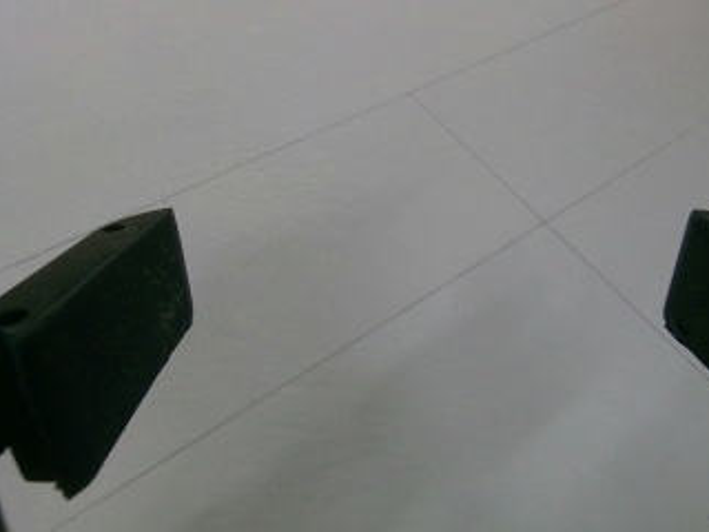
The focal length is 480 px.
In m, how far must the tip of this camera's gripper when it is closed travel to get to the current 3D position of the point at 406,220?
0.085

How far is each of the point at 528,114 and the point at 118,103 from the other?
19.0cm

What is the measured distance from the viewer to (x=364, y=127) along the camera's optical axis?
0.218 meters

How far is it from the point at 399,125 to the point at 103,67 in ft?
0.483

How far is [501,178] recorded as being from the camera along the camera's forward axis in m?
0.201

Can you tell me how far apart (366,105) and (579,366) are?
0.147 m

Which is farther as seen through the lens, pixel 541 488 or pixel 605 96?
pixel 605 96

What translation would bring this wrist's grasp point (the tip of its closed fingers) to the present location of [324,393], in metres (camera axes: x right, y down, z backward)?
(-0.024, 0.045, -0.048)

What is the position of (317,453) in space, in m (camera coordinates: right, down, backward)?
(-0.011, 0.056, -0.145)

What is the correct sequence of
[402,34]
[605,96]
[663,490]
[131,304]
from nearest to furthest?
[131,304] < [663,490] < [605,96] < [402,34]

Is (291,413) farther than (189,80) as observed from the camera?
No

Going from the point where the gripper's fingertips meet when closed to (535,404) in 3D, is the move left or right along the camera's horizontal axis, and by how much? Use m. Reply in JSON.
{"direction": "right", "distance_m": 0.044}

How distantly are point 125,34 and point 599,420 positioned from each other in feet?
0.919

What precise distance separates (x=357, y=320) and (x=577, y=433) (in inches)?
3.14

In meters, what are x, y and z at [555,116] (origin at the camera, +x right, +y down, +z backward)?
(0.095, -0.071, -0.220)

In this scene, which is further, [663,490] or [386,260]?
[386,260]

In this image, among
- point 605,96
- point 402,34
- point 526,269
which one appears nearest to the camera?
point 526,269

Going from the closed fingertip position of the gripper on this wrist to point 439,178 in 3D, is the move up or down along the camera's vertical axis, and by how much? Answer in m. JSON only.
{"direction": "up", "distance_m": 0.032}

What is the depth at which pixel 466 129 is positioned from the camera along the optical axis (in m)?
0.216

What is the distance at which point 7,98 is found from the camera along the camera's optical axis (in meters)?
0.231

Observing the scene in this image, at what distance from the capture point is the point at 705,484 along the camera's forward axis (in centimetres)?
13.5

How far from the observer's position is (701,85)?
0.754ft

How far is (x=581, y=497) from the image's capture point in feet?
0.445

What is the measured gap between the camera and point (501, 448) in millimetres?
144

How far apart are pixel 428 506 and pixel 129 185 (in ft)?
0.542

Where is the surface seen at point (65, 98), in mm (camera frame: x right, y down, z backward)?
(-131, -77, -231)

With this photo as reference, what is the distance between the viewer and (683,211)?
189 millimetres
